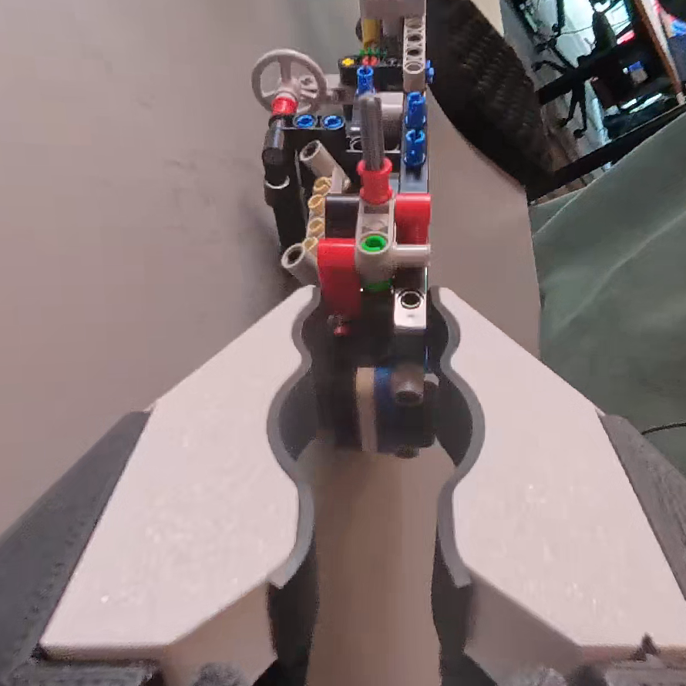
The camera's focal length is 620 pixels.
camera depth of the spot at (667, 489): 7.9 centimetres
the spot at (52, 325) range from camera: 15.1 centimetres
viewer distance to the spot at (233, 149): 22.2 centimetres
the spot at (418, 634) z-depth: 21.3 centimetres
depth of the spot at (211, 498): 8.1 centimetres
the spot at (300, 300) z distance from camera: 12.4 centimetres
